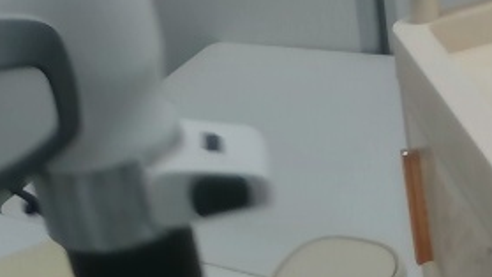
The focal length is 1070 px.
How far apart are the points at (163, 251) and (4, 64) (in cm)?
15.1
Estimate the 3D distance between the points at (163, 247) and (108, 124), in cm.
8.1
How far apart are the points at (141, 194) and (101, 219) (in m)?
0.025
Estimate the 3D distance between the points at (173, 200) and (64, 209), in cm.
5.7
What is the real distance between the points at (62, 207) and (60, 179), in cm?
1.8
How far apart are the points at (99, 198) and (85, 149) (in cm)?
2.8
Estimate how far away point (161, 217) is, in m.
0.561
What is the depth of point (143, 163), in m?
0.548
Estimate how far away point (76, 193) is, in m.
0.551
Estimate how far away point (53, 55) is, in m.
0.497
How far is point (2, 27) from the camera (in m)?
0.487
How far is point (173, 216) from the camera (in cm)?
56.4
